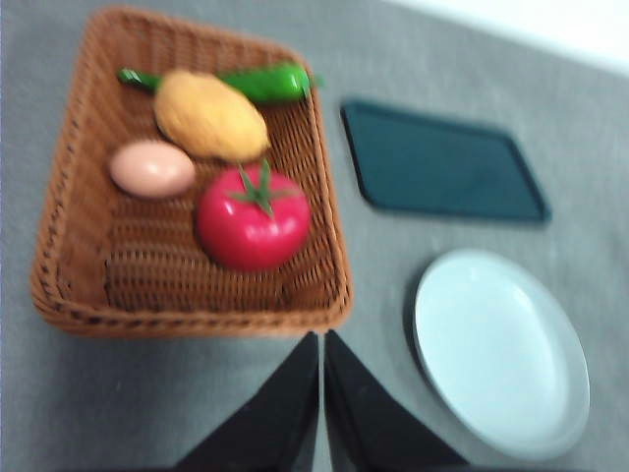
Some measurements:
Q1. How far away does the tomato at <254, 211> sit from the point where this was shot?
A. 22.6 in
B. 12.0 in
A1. B

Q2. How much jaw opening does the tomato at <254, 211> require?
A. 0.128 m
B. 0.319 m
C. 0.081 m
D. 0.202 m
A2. C

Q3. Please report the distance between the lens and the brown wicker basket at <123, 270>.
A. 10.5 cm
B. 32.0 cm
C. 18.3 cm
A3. B

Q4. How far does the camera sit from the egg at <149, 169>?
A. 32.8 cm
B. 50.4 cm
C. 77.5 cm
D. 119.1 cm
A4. A

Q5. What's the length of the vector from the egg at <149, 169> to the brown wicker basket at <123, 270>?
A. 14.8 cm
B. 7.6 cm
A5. B

